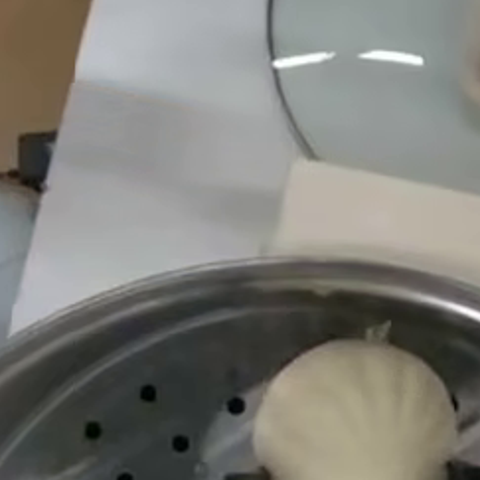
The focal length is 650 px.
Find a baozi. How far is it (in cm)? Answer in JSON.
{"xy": [352, 427], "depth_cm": 22.7}
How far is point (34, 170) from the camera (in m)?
1.11
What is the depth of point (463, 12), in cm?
41.3
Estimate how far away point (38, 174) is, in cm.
111.0
